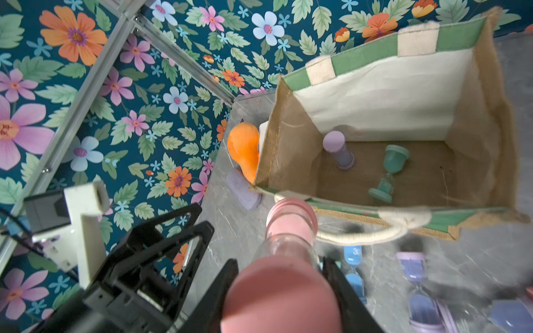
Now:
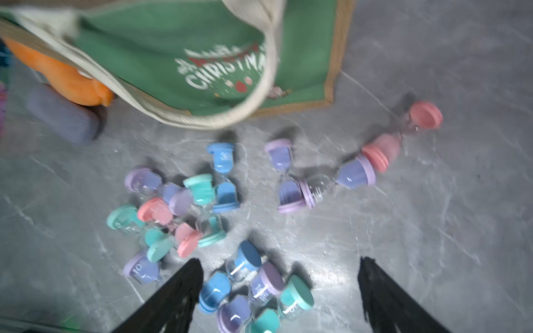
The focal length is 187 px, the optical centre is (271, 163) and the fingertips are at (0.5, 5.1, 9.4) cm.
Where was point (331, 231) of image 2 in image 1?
out of view
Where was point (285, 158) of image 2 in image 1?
[419, 269]
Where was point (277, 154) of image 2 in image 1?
[410, 265]
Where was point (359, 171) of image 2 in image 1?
[524, 320]
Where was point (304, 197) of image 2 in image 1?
[446, 323]
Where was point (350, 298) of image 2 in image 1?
out of view
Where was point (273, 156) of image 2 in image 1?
[406, 266]
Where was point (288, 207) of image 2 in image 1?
[424, 328]
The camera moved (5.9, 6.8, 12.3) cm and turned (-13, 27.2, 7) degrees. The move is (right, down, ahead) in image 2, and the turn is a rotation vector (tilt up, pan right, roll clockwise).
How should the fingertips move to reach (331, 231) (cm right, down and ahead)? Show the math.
Same point in image 1: out of view, so can't triangulate
Estimated depth ≈ 29.0 cm
Right of the camera ≈ 9.3 cm
Down from the camera ≈ 9.9 cm
From the fingertips = (right, down, depth) - fingertips = (9.3, 9.9, 29.0) - (0.5, 5.1, 9.4) = (8.8, 4.8, 19.6) cm
If I closed now, would that point be between the fingertips? no
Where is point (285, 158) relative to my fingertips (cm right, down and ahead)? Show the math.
Same point in image 1: (419, 269)
Lens distortion: small, but non-square pixels can throw off triangulation
Estimated depth ≈ 29.3 cm
Right of the camera = (x - centre x) · depth / focal length = (285 - 271) · 29.3 / 187 = 2.2 cm
Down from the camera = (y - centre y) · depth / focal length = (158 - 163) · 29.3 / 187 = -0.8 cm
From the fingertips = (right, down, depth) - fingertips = (2.2, -0.8, 29.3) - (0.5, 5.1, 9.4) = (1.7, -5.9, 19.9) cm
If I closed now, would that point be between the fingertips? no
